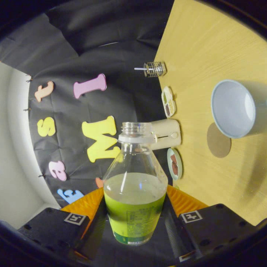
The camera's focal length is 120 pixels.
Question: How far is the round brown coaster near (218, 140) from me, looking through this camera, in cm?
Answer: 28.5 centimetres.

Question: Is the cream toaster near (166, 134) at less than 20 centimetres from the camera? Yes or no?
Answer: No.

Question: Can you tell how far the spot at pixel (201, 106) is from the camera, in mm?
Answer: 349 millimetres.

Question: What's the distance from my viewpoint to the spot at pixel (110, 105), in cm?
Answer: 78.7 centimetres.

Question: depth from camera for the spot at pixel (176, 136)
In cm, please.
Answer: 52.5 centimetres.

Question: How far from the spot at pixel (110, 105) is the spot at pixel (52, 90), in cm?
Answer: 58.9 centimetres.

